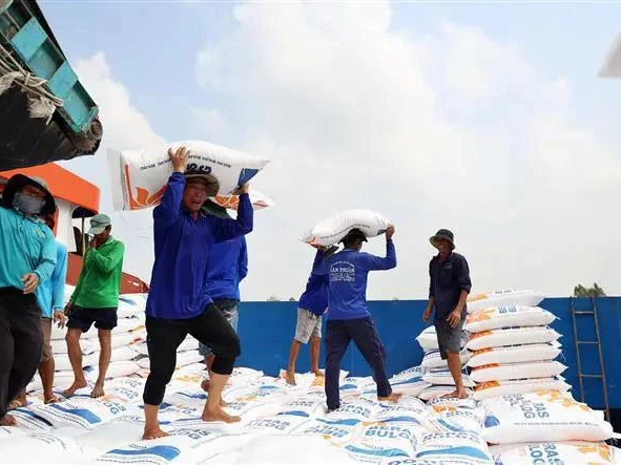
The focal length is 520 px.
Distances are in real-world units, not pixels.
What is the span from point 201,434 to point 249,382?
8.20 ft

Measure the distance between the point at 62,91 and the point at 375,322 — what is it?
4.10 m

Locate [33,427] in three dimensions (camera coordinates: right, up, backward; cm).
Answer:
(-141, -99, -264)

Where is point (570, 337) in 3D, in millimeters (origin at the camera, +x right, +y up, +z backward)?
(2599, -1052, -5284)

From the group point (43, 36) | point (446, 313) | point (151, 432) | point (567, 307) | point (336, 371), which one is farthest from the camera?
point (567, 307)

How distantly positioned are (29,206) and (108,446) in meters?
1.37

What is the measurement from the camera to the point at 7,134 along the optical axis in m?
3.33

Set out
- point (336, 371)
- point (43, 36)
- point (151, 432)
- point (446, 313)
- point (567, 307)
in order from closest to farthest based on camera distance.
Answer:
1. point (151, 432)
2. point (43, 36)
3. point (336, 371)
4. point (446, 313)
5. point (567, 307)

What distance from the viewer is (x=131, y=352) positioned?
491 cm

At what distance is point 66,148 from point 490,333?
3509 mm

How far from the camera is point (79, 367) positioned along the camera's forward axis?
3.92m

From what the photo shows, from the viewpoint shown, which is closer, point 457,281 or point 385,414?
point 385,414

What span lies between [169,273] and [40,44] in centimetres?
154

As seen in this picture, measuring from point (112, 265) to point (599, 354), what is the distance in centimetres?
457

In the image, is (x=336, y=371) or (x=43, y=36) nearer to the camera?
(x=43, y=36)

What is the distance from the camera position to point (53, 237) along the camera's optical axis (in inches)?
118

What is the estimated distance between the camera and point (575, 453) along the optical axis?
2.47 m

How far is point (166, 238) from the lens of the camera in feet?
8.58

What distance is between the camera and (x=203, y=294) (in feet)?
8.86

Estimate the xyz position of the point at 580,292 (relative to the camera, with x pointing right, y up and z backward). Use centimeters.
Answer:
(370, -82, -723)

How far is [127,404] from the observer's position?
11.4ft

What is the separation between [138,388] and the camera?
13.4ft
